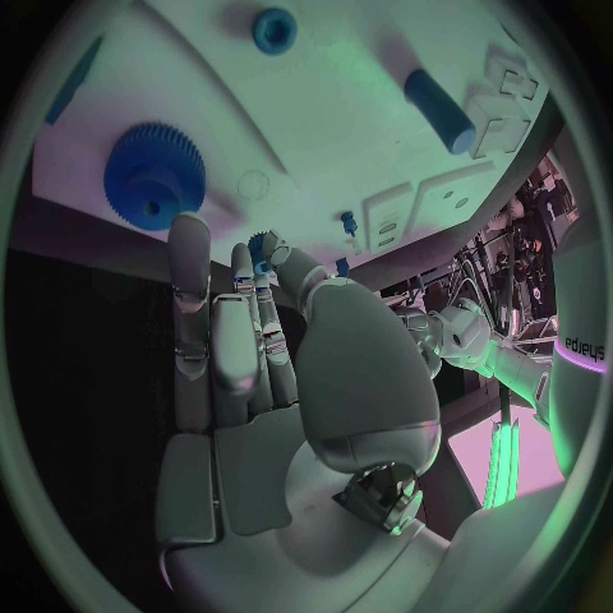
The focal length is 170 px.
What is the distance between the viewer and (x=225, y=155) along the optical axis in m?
0.080

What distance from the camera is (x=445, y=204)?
0.529 feet

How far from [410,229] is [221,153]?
0.796 feet

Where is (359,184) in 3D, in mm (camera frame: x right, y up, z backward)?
(50, 85, -131)

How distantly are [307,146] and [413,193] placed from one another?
0.412 feet

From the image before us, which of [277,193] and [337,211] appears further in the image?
[337,211]

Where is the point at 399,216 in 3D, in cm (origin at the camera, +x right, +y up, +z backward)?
(11.3, 8.4, -17.1)

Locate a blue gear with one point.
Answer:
(153,174)

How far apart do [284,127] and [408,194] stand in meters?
0.135

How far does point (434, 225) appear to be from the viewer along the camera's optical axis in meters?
0.214

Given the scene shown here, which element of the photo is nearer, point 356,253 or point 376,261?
point 356,253

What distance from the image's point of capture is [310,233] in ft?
0.595

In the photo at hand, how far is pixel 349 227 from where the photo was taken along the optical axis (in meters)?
0.163

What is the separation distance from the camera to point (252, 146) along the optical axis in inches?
3.18

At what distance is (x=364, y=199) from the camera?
150 mm

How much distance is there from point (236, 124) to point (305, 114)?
0.036 metres

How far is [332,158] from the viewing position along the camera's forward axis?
90mm

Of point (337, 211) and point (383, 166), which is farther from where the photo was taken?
point (337, 211)
